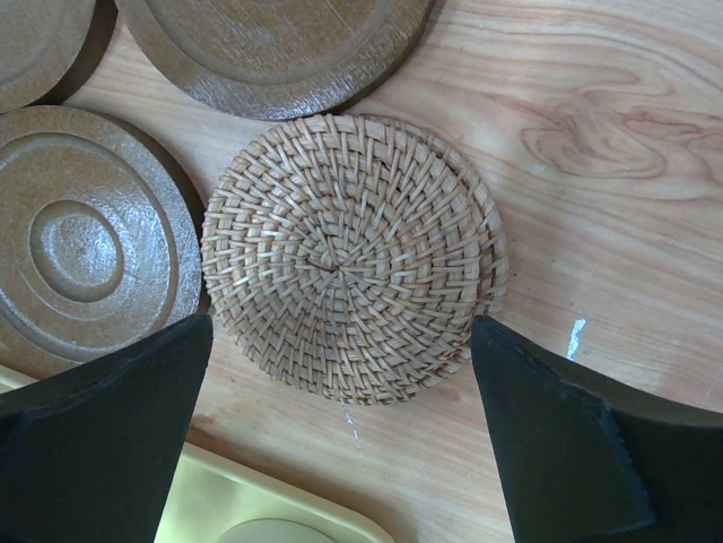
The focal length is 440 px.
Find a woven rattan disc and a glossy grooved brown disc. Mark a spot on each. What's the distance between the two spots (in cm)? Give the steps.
Woven rattan disc: pixel (355, 259), depth ≈ 15.2 cm
Glossy grooved brown disc: pixel (277, 59), depth ≈ 14.1 cm
Gap in the image plane ≈ 6.9 cm
Depth gap = 15.2 - 14.1 = 1.1 cm
Distance = √(gap in the image plane² + depth gap²) = √(6.9² + 1.1²) = 7.0 cm
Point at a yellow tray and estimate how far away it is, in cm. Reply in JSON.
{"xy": [217, 494], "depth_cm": 19.9}
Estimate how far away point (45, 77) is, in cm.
15.4
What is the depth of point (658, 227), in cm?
14.3
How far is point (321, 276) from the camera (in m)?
0.155
